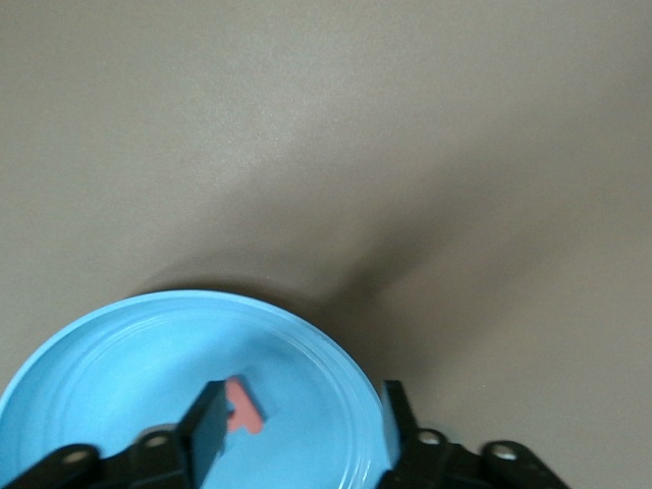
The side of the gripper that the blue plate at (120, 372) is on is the left.
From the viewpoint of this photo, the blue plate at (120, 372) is twenty centimetres away.
